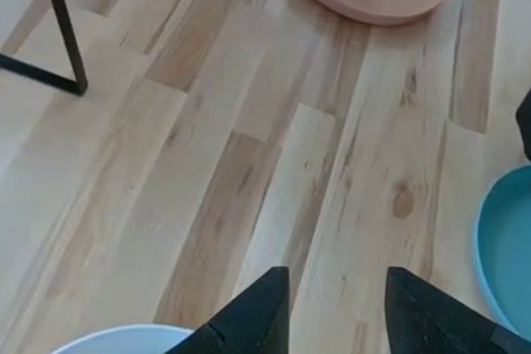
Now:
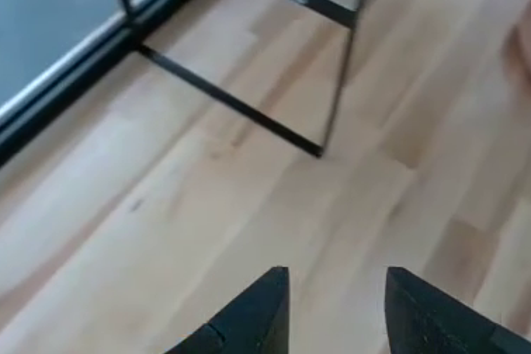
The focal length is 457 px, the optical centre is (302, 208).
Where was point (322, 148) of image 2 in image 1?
[82, 84]
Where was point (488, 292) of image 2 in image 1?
[273, 198]
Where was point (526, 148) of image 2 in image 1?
[300, 54]
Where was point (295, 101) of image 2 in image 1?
[43, 38]
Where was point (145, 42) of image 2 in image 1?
out of view
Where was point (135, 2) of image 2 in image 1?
out of view
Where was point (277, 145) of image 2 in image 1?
[29, 88]
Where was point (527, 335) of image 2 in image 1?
[314, 229]
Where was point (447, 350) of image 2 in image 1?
on the gripper
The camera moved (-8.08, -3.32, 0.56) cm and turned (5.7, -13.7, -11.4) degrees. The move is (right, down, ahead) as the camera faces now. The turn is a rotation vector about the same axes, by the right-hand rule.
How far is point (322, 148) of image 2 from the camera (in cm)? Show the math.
Same point in image 1: (82, 84)
Lens distortion: small
Without the rotation = (82, 84) rotated by (-5.7, 13.7, 11.4) degrees = (229, 112)
Disparity in x = 229 - 322 = -93 px
Pixels from centre = 229 - 302 = -73 px
Depth = (focal length · move right - pixels from centre · move ahead) / disparity = (457 · (-8.08) - (-73) · 0.56) / (-93) = (-3692.56 - (-40.88)) / (-93) = -3651.68 / (-93) = 39.3 cm
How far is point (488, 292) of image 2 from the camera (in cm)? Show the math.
Same point in image 1: (273, 198)
Lens distortion: small
Without the rotation = (273, 198) rotated by (-5.7, 13.7, 11.4) degrees = (381, 249)
Disparity in x = 381 - 488 = -107 px
Pixels from centre = 381 - 302 = 79 px
Depth = (focal length · move right - pixels from centre · move ahead) / disparity = (457 · (-8.08) - 79 · 0.56) / (-107) = (-3692.56 - 44.24) / (-107) = -3736.8 / (-107) = 34.9 cm
